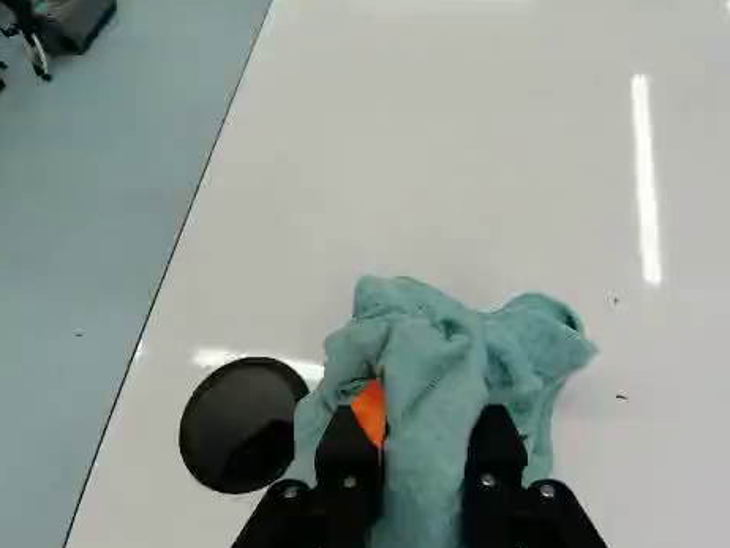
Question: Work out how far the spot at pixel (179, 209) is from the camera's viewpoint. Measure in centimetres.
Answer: It's about 142.6 centimetres away.

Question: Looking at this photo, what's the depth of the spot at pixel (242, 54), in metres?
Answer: Depth: 1.782 metres.

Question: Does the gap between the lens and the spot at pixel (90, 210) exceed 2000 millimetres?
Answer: No

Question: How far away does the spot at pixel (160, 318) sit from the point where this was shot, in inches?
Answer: 11.8 inches or so.

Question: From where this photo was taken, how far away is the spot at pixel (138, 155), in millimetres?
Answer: I'd estimate 1585 millimetres.

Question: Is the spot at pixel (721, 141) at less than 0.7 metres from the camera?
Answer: Yes

